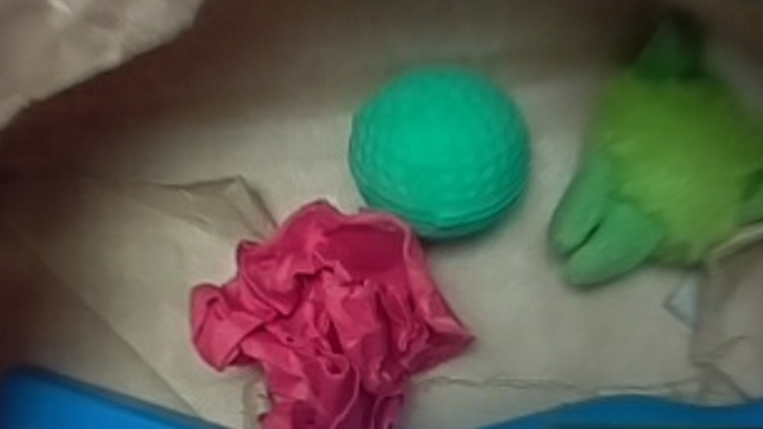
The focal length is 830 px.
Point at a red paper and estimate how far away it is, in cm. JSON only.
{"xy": [335, 305], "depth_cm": 17.2}
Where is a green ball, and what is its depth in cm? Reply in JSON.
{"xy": [440, 150], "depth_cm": 18.2}
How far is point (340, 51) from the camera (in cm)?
20.2
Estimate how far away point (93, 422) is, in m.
0.200
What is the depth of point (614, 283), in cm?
19.3
